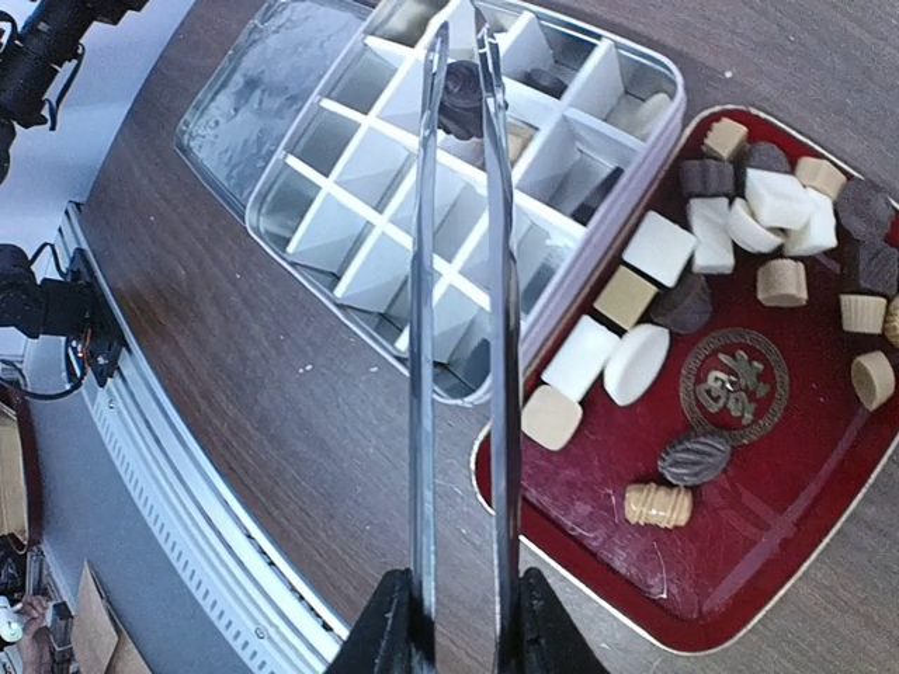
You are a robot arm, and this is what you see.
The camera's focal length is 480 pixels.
<question>Judged from the camera's view, is the sentence 'the lid @ (267, 87) is not on the gripper's left' false or true?</question>
<answer>False</answer>
<question>Is it true that the part of the tray @ (787, 485) is anywhere but the right half of the image?</question>
<answer>No</answer>
<question>To come at the lid @ (267, 87) from its side facing the gripper, should you approach it from its right or left, in the camera's view?</question>
<answer>Right</answer>
